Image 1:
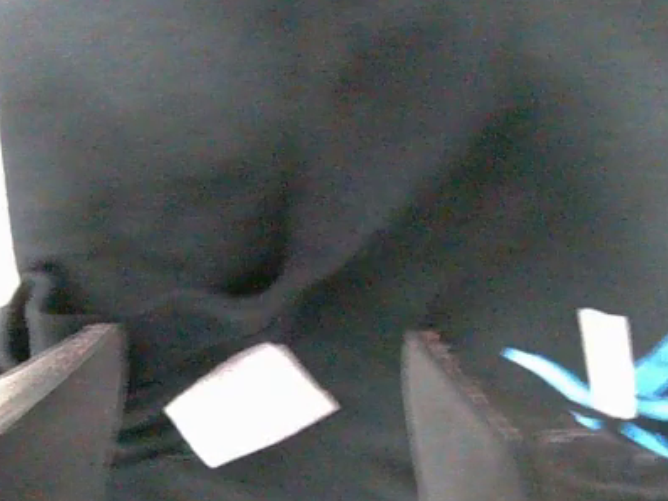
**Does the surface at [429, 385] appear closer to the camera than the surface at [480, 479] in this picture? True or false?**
False.

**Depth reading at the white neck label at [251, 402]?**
~17.9 centimeters.

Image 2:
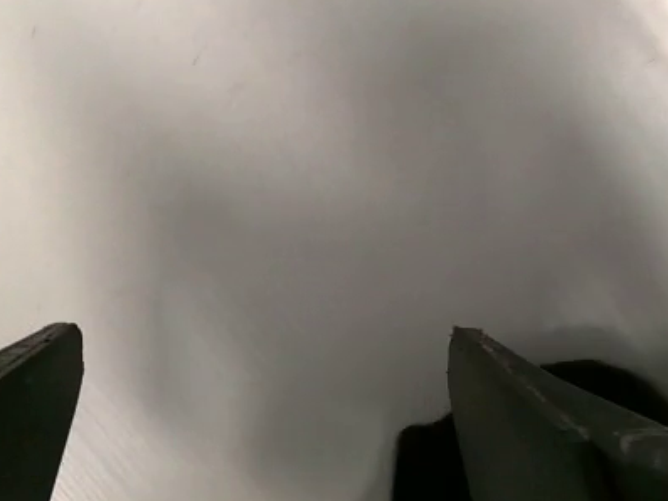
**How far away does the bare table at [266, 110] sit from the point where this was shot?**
~16.8 centimeters.

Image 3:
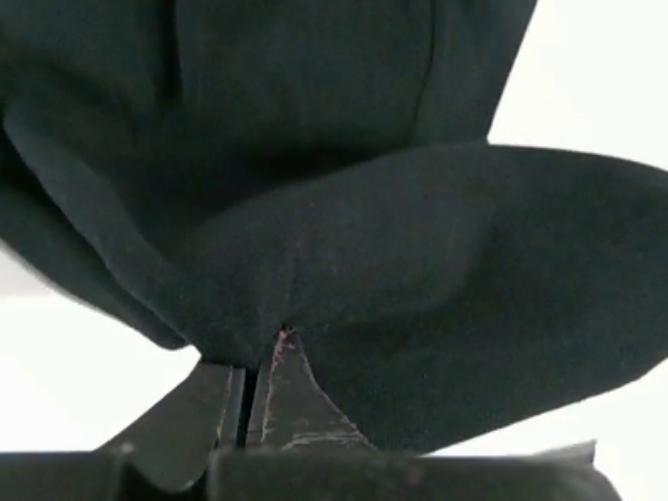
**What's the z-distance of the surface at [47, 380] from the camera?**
~30.9 centimeters.

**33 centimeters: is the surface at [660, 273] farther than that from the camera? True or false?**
False.

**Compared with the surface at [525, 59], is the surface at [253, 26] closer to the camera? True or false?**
True.

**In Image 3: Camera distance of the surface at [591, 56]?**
~43.8 centimeters.

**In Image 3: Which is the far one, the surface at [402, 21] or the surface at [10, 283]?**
The surface at [402, 21].

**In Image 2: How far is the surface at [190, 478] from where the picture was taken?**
~21.7 centimeters.

